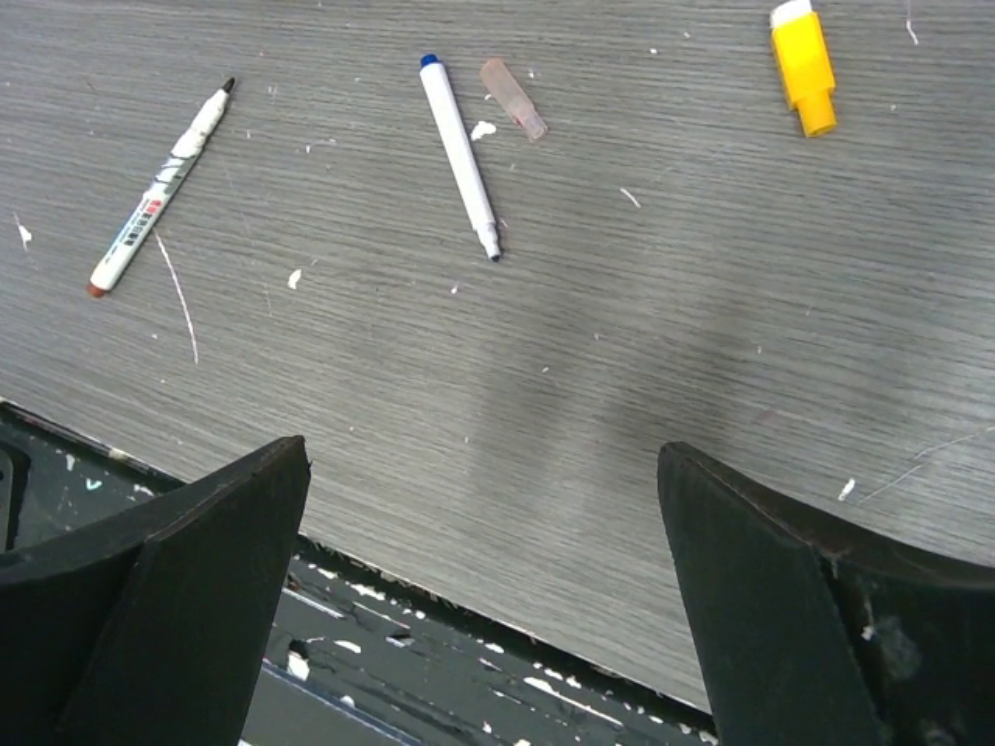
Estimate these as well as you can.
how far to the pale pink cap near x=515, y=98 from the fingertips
From the fingertips, the distance to the pale pink cap near x=515, y=98 comes to 0.147 m.
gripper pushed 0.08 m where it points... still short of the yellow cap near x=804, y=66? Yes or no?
yes
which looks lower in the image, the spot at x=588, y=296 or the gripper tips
In the image, the gripper tips appear lower than the spot at x=588, y=296.
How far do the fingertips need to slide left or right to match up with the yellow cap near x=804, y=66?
The horizontal offset in the image from the tool tip to the yellow cap near x=804, y=66 is 0.100 m to the right.
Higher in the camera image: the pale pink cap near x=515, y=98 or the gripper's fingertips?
The pale pink cap near x=515, y=98 is higher in the camera image.
